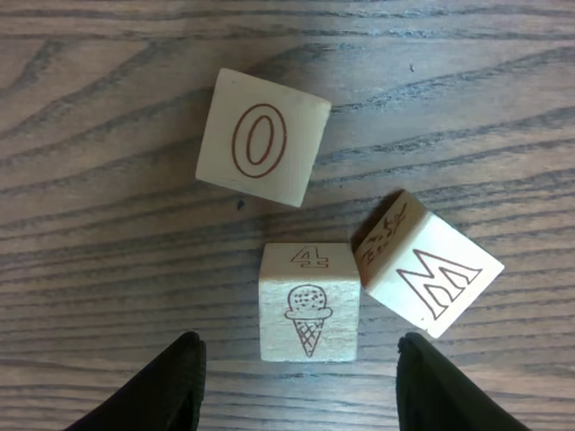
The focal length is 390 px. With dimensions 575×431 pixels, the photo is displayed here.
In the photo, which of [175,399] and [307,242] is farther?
[307,242]

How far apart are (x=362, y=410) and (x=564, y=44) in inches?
6.03

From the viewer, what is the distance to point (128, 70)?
127 mm

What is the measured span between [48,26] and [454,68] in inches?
5.13

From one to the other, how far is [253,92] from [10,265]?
11.9cm

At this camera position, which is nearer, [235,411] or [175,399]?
[175,399]

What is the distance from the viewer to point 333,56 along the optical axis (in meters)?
0.12

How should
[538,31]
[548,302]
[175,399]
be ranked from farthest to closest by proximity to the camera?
[548,302]
[538,31]
[175,399]

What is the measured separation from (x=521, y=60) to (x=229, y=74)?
0.09m

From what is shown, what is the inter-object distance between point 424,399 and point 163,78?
0.12 metres

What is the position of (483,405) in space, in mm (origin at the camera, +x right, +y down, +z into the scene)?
(31, 31, 61)

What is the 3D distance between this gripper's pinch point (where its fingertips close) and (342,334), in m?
0.03

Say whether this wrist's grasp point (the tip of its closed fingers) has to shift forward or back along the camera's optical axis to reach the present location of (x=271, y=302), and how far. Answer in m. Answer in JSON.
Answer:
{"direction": "forward", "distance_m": 0.020}

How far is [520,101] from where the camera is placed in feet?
0.41

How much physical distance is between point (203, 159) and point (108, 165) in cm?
5.2

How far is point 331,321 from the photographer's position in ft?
0.38

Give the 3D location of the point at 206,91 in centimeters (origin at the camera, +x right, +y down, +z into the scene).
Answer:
(-2.6, -4.1, 12.8)

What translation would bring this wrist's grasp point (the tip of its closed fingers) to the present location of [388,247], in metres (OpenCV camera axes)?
(0.029, -0.025, 0.020)

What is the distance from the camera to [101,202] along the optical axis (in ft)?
0.46

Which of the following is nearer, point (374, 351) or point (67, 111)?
point (67, 111)

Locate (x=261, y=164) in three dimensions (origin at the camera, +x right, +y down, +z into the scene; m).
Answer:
(-0.007, -0.013, 0.104)

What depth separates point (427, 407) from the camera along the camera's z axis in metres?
0.07

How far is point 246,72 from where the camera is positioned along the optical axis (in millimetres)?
126

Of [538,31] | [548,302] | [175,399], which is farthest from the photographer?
[548,302]

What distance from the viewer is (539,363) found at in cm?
15.3

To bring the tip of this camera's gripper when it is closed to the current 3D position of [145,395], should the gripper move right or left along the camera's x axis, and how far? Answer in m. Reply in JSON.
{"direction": "left", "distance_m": 0.025}

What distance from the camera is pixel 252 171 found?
0.10 m
